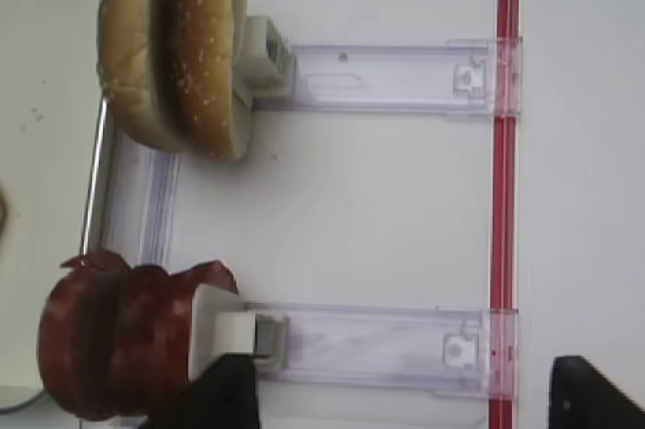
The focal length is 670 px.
[INFO] finger-to-red strip at (502, 417) gap (mm): 181
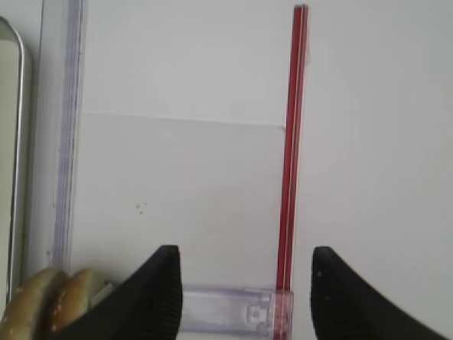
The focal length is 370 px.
[INFO] finger-to-red strip at (300, 21) gap (mm): 216
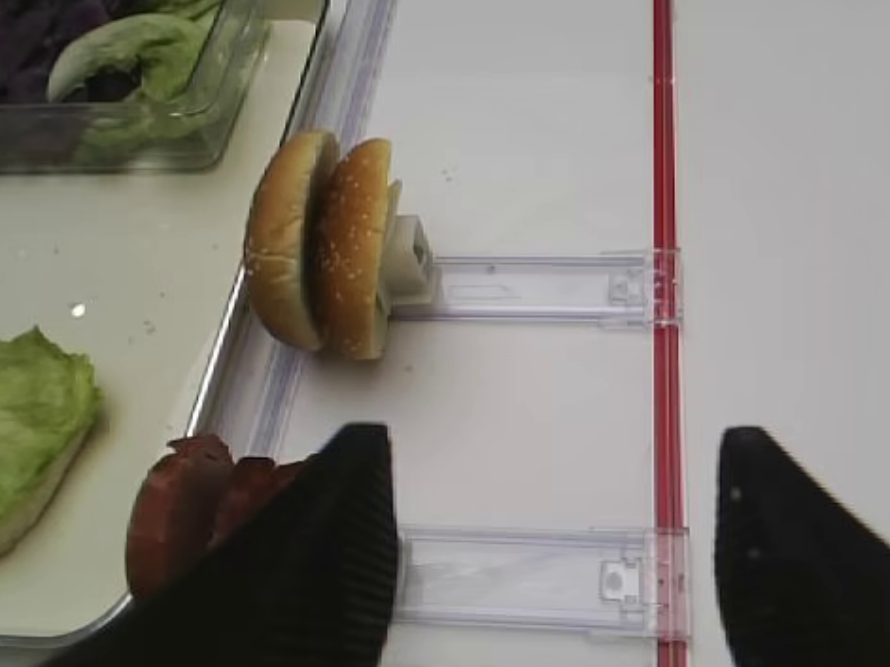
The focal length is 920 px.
[INFO] finger-to-tray at (121, 265) gap (mm): 377
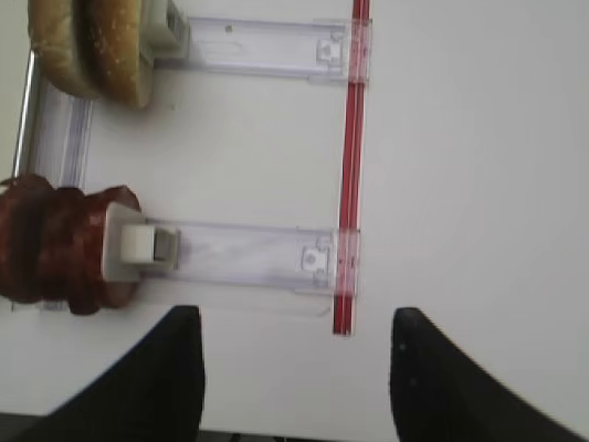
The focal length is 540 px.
[INFO] finger-to-red strip at (345, 309) gap (mm): 187
